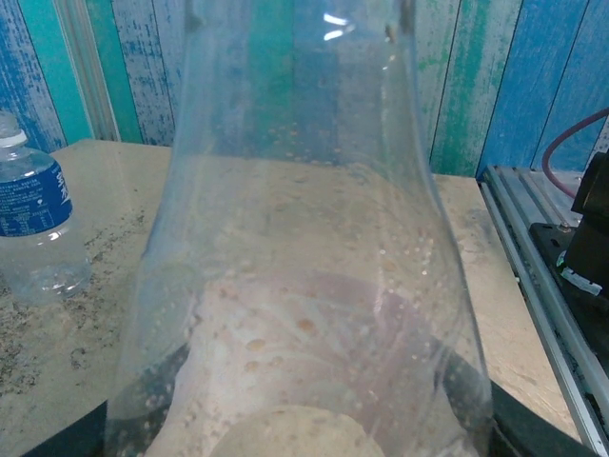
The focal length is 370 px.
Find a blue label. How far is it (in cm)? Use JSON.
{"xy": [34, 202], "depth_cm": 28.4}
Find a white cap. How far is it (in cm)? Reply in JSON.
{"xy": [11, 135], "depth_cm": 27.4}
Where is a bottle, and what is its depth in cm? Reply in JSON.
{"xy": [45, 266], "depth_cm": 31.2}
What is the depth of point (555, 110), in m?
0.568
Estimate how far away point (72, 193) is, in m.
0.511
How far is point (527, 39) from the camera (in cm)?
52.7
